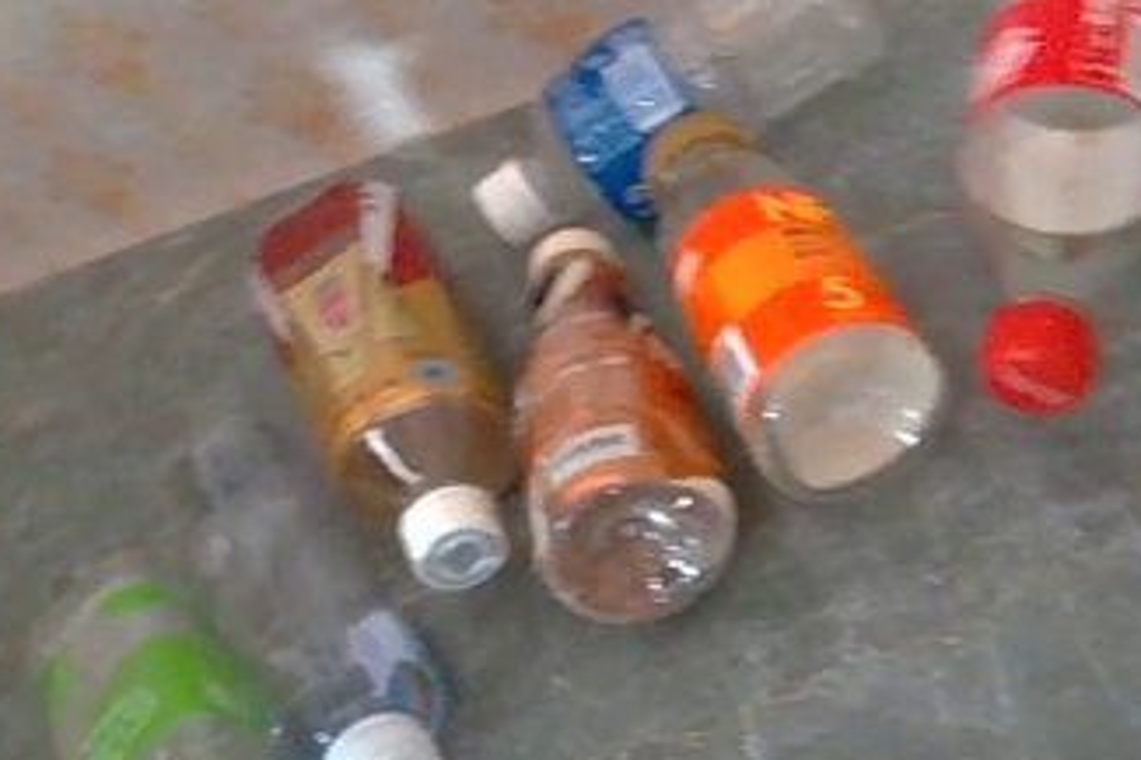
Someone behind the camera is looking at the orange-capped bottle @ x=831, y=383. Which way should they turn their head to see the red cap @ x=1041, y=348, right or left?
Answer:
Right.
Starting your eye at the orange-label bottle @ x=771, y=271 in the image and moving it to the red cap @ x=1041, y=348, does your gaze move right or left?
Answer:
Right.
If a curtain were drawn across the photo starting from the right edge, would the orange-capped bottle @ x=831, y=383 be hidden before the centre is?
Answer:
Yes.
If the orange-label bottle @ x=771, y=271 were pushed a little toward the right edge of the frame, would it get farther from the centre?
Answer:
Yes.
